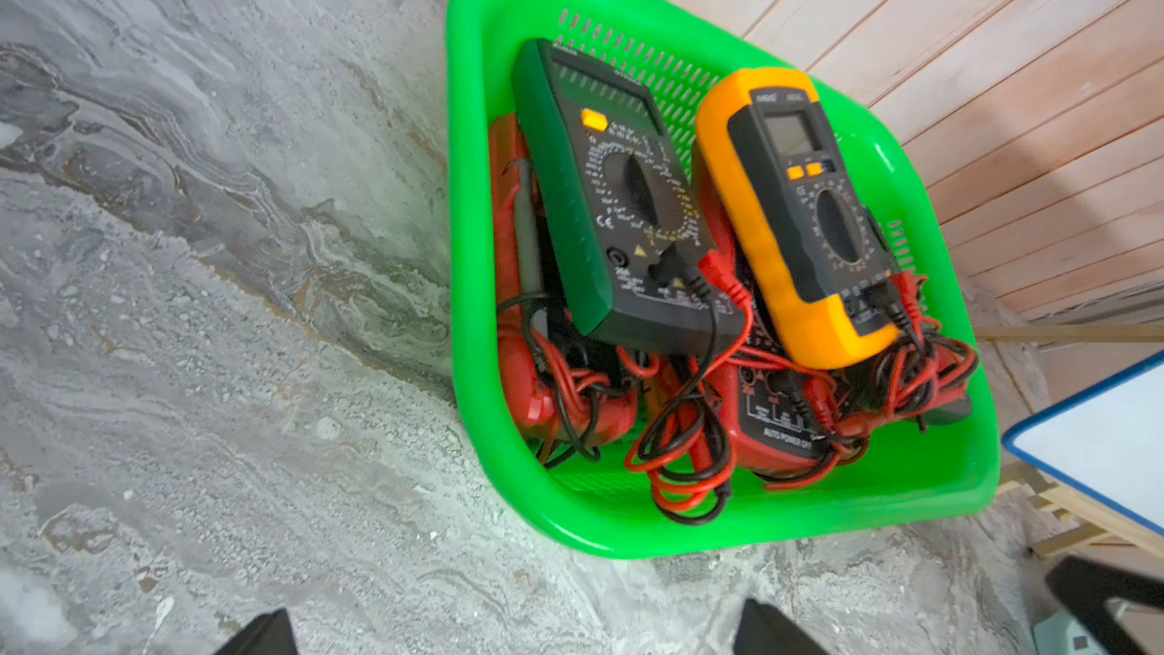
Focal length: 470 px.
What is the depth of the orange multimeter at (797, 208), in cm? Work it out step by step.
True size ≈ 13.7 cm
Endpoints: (736, 72), (864, 359)
Size in the image = √((864 − 736)² + (359 − 72)²) = 314 px
Depth = focal length × true size ÷ size in the image = 470 × 13.7 ÷ 314 = 20.5 cm
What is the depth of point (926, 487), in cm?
26.4
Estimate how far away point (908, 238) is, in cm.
34.8
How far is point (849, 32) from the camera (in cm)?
39.8
